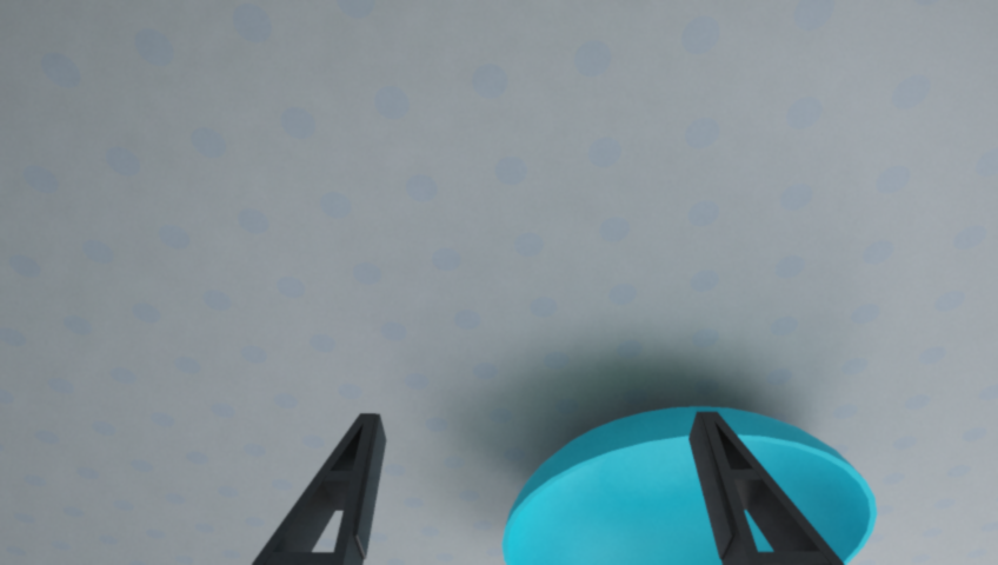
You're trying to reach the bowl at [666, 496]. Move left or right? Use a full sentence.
With the gripper as reference, the bowl sits to the right.

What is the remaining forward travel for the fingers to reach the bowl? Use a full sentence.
The approach-axis offset between the TCP and the bowl is 0.110 meters.

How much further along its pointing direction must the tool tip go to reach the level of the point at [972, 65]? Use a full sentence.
The axial distance from the jaws to the point at [972, 65] is 0.123 meters.

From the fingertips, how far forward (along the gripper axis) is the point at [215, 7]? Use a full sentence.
In the pointing direction, the distance still to close between the jaws and the point at [215, 7] is 0.122 meters.

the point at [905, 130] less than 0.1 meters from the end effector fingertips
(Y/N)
N

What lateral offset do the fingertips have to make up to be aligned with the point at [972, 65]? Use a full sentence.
Lining my fingers up with the point at [972, 65] takes a sideways move of 0.147 meters right.

